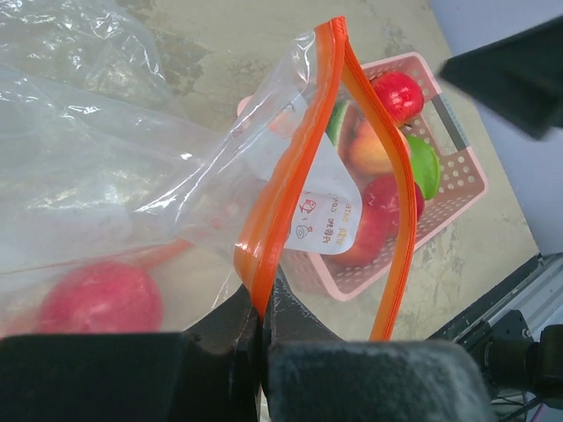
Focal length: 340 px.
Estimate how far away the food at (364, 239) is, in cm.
38.4
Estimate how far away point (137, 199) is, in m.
0.315
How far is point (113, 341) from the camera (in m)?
0.033
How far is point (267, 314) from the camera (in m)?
0.090
